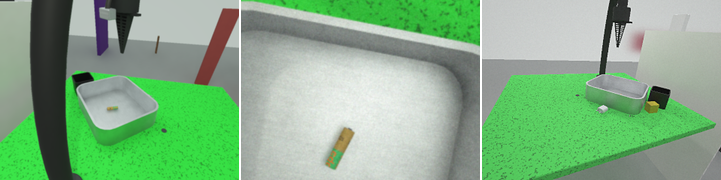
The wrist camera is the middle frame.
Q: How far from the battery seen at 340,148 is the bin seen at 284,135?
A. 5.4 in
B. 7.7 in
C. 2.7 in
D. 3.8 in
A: C
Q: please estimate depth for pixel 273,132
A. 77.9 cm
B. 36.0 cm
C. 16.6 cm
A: B
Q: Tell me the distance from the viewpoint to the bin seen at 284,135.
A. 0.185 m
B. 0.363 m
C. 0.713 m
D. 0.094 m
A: B
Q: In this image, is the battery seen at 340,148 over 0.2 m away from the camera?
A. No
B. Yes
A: B
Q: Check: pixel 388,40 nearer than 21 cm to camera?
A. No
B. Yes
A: A
